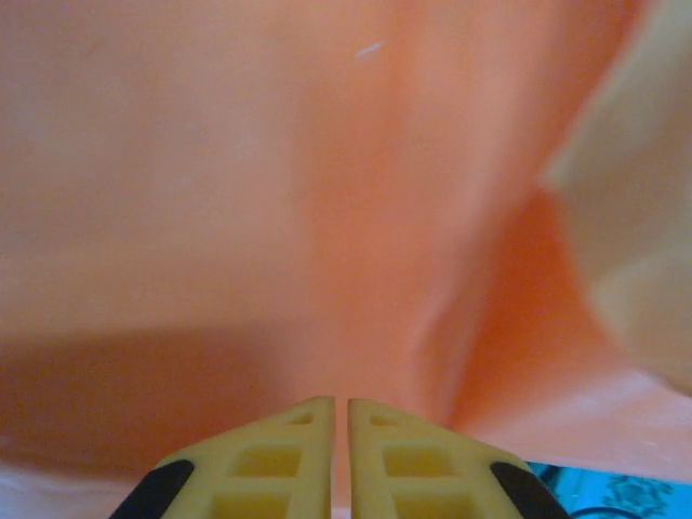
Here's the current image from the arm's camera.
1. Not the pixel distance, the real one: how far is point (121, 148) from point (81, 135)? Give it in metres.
0.007 m.
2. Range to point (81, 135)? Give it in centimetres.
8.3 cm.
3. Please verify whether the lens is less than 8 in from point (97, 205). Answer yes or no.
Yes.
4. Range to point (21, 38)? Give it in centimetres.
7.1 cm.
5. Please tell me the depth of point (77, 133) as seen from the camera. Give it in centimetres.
8.2 cm.
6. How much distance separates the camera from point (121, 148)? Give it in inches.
3.4 in.
